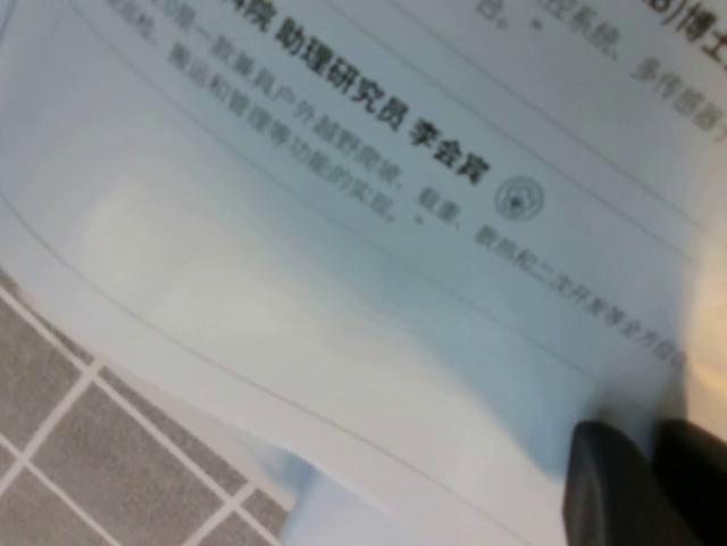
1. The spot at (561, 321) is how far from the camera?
11.0 cm.
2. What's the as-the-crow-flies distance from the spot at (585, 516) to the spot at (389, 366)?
3.8 cm.
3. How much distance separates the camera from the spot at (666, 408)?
11.2 cm.
